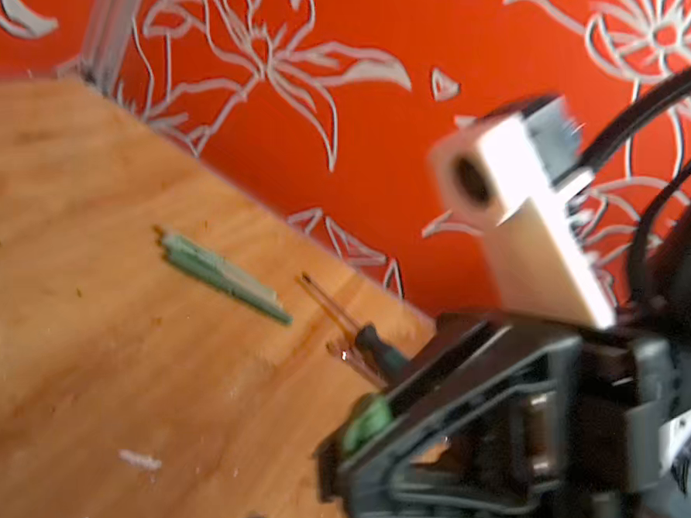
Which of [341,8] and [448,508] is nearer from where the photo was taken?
[448,508]

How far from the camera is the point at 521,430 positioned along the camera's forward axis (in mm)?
172

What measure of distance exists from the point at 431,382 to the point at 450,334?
25 millimetres

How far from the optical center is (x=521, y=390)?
0.546 feet

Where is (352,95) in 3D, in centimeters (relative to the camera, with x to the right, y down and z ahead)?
(1.6, -21.5, 73.9)

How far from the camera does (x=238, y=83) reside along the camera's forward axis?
79.2cm

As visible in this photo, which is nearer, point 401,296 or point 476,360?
point 476,360

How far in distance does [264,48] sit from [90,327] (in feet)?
1.45

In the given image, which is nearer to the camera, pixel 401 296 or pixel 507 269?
pixel 507 269

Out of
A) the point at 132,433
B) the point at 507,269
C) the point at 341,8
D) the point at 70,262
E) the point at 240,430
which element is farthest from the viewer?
the point at 341,8

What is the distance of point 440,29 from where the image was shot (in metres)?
0.67

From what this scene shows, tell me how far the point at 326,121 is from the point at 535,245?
61.7cm

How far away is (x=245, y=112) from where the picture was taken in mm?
804

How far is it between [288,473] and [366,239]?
0.42 m

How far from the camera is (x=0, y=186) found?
55.8 centimetres

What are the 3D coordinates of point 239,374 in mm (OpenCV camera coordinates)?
(-90, 97, 506)

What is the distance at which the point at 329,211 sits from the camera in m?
0.81

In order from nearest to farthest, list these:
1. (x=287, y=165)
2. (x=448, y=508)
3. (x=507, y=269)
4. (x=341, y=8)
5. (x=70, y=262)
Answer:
1. (x=448, y=508)
2. (x=507, y=269)
3. (x=70, y=262)
4. (x=341, y=8)
5. (x=287, y=165)

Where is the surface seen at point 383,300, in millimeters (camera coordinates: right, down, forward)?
(57, 51, 707)

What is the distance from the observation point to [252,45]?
0.77 meters

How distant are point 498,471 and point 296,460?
1.020ft

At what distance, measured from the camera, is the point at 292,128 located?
78.7cm

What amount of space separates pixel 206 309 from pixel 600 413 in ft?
1.46
